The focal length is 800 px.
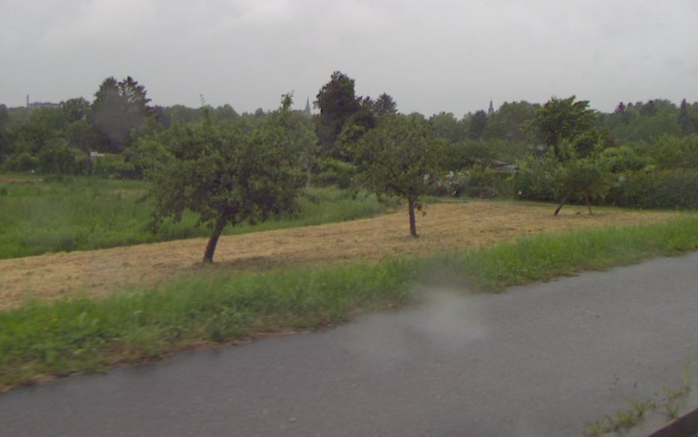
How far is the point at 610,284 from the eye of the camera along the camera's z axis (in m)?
8.32

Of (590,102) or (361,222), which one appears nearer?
(361,222)

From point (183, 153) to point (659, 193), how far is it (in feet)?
108

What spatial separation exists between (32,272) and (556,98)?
38.8 meters

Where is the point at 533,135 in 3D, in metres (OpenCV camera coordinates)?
(11.74, -5.27, 53.83)

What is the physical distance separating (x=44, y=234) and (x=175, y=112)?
474 inches

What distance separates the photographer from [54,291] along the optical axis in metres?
17.6

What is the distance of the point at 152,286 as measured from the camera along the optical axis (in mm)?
18136

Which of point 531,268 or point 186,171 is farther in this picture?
point 186,171

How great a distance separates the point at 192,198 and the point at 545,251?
12149mm

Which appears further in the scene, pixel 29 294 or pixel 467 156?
pixel 467 156

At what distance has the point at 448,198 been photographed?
171 ft

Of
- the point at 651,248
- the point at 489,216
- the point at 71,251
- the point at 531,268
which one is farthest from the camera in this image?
the point at 489,216

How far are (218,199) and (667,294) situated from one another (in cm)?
1461

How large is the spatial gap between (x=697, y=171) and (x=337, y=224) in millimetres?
20862

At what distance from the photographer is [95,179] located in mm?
73342

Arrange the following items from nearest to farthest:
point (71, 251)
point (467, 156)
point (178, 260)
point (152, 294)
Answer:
1. point (152, 294)
2. point (178, 260)
3. point (71, 251)
4. point (467, 156)

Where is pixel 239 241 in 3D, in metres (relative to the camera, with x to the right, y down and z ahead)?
(-4.50, 0.91, 32.27)

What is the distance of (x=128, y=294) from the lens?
16.1m

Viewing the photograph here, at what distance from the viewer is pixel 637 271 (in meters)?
9.23

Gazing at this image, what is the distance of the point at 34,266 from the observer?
989 inches

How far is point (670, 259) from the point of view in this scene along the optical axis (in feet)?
35.7

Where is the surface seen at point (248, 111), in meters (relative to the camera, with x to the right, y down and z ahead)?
(-2.72, -2.75, 21.00)
